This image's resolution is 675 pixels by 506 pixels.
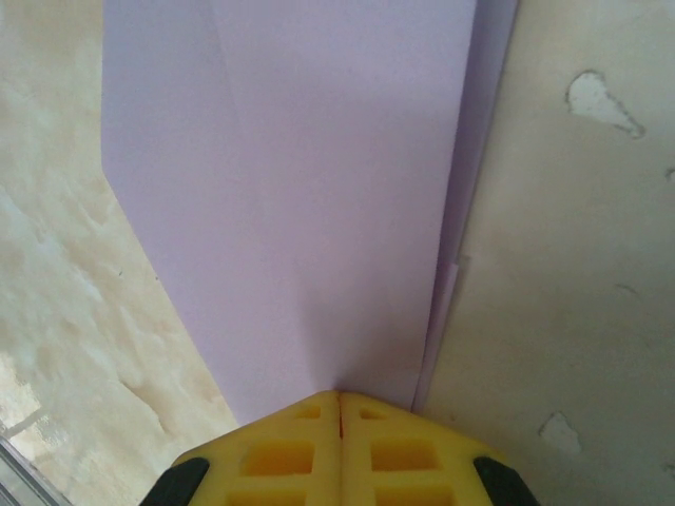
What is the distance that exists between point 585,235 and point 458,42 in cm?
3.6

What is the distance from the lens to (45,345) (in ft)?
0.514

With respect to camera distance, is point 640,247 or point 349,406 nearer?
point 640,247

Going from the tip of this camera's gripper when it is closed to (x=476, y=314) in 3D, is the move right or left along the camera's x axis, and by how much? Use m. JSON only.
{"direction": "right", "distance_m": 0.024}

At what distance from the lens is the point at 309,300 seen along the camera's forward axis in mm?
90

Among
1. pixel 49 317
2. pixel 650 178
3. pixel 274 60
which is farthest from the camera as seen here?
pixel 49 317

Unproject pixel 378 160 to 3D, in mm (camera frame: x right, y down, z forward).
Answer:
(7, -17, 74)

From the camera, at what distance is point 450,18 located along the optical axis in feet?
0.209

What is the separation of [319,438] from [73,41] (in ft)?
0.394

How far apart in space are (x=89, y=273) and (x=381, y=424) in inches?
4.22

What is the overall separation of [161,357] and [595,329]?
11.1cm

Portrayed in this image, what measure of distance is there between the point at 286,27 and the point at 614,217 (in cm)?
6.6

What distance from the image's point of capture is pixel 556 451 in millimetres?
72

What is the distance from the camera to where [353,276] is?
8.3cm

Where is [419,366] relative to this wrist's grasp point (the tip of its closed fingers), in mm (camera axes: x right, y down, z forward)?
(15, -14, -13)

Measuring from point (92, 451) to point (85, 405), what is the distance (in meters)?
0.021

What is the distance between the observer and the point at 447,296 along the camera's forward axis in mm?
76

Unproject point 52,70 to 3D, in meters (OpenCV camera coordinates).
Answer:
(-0.083, -0.054, 0.119)

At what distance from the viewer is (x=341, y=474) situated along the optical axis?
0.060 metres

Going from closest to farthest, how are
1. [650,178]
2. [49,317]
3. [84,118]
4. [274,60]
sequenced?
[650,178] < [274,60] < [84,118] < [49,317]

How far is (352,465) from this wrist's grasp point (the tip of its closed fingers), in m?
0.032

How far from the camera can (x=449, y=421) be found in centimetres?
8.1

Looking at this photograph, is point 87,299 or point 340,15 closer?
point 340,15

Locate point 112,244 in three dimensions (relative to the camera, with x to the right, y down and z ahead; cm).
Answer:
(-6.7, -0.4, 12.2)

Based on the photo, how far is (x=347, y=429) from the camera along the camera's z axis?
2.87 inches

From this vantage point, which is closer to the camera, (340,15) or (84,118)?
(340,15)

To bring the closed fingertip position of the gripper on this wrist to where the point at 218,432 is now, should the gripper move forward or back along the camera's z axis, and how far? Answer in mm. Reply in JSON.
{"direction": "forward", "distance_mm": 24}
